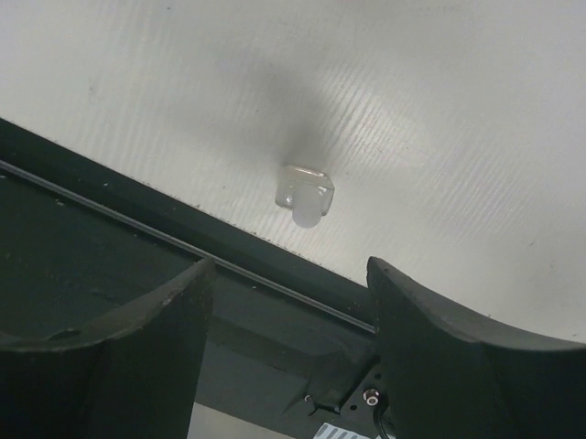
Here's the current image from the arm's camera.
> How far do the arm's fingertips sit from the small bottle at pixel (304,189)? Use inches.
2.8 in
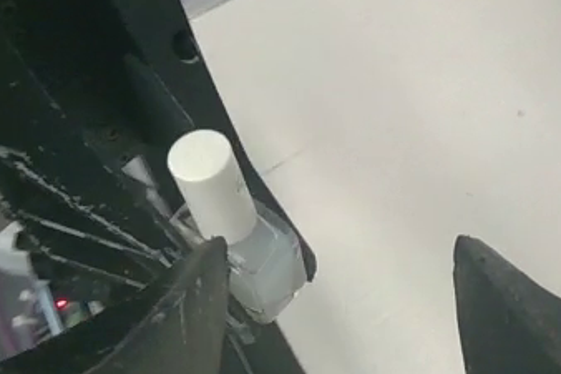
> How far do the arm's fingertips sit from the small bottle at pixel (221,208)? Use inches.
1.3 in
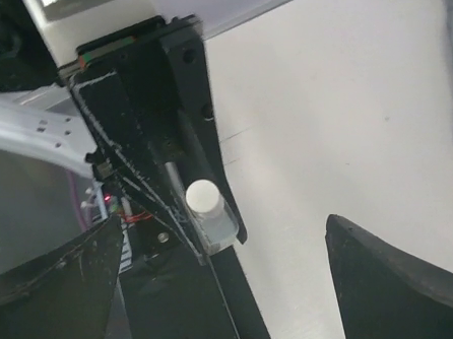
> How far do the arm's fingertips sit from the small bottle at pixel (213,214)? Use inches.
1.3 in
